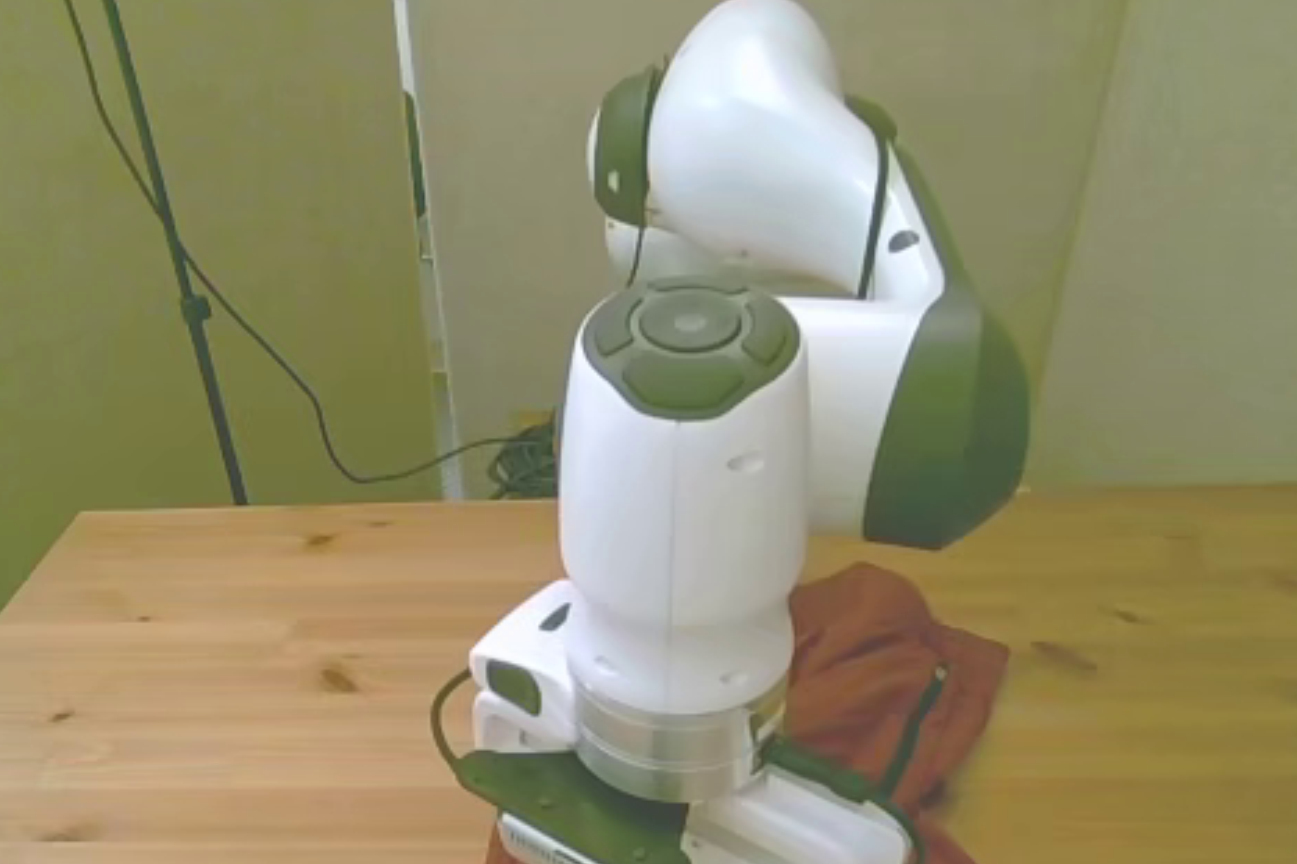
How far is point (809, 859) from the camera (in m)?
0.415
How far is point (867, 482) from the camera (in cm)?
41.7
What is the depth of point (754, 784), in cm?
42.5
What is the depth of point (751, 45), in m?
0.591
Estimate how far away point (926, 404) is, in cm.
40.3
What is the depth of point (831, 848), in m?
0.405
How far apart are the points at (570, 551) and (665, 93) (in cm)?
33.0
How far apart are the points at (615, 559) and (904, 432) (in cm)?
12.7
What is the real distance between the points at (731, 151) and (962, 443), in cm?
23.9
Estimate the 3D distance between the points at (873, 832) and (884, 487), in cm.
12.9
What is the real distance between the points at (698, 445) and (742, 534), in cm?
3.5
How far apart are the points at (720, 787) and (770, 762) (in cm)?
2.3
